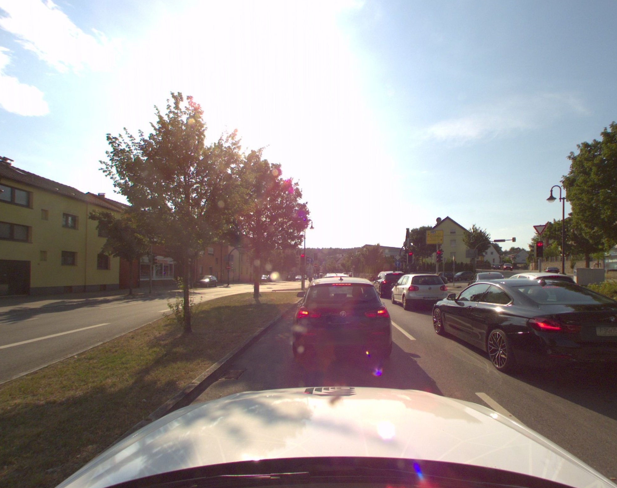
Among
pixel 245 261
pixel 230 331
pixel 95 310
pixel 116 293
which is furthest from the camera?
pixel 245 261

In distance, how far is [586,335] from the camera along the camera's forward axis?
11.7 ft

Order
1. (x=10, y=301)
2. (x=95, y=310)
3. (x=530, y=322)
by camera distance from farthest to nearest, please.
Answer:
(x=10, y=301), (x=95, y=310), (x=530, y=322)

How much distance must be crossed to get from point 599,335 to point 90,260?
101ft

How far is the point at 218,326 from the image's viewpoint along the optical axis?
8.19 m

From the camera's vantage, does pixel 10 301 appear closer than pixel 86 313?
No

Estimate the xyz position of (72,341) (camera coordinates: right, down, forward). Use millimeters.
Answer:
(-5358, 2219, 7141)

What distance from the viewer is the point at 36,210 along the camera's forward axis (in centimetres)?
2140

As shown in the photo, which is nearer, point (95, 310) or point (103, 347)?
point (103, 347)

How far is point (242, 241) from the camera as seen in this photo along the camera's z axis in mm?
16647

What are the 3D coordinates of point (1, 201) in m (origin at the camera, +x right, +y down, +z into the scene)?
(-18.24, -2.41, 19.69)

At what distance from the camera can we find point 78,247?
81.0 feet

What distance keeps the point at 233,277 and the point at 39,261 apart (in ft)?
136

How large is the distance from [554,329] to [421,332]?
382cm

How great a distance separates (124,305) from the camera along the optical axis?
1657 centimetres

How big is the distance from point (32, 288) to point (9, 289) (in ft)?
3.80

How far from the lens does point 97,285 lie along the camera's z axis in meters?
26.4

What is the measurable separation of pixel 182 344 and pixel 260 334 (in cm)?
180

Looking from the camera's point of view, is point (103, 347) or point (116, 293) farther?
point (116, 293)

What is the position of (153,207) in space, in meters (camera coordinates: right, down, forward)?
(-3.02, -0.67, 6.27)

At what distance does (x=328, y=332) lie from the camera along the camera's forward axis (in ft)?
16.0

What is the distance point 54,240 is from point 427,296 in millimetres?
25067

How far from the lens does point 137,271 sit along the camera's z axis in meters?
32.2
